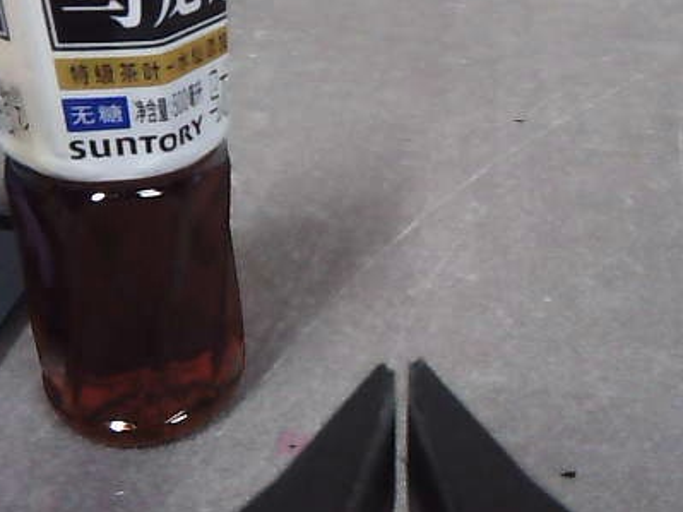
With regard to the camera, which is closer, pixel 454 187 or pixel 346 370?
pixel 346 370

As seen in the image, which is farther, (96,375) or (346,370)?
(346,370)

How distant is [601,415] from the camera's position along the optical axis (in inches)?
10.62

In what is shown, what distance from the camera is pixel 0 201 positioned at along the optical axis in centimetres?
35.8

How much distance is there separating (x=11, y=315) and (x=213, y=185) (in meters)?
0.124

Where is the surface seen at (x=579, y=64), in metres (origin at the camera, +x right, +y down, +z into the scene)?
(0.162, -0.130, 0.509)

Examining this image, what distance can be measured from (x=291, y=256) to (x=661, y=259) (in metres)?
0.166

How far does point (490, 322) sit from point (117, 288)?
150mm

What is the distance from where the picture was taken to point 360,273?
1.071 feet

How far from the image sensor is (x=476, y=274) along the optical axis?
0.329 meters

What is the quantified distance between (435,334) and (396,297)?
26mm

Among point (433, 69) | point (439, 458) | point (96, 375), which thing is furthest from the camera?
point (433, 69)

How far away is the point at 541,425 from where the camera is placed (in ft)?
0.872

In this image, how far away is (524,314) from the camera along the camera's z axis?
310 mm

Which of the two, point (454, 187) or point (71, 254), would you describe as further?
point (454, 187)

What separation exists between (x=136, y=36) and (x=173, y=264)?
0.218ft

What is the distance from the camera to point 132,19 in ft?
0.569

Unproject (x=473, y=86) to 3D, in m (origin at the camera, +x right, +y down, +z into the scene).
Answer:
(0.082, -0.106, 0.473)

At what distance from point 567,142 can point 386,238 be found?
142 mm

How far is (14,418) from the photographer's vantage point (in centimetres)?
26.4

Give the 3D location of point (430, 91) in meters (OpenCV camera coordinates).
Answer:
(0.055, -0.101, 0.466)

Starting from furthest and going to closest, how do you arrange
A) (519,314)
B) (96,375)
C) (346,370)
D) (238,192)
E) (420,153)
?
(420,153) > (238,192) > (519,314) > (346,370) > (96,375)

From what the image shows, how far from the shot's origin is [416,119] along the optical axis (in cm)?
43.7
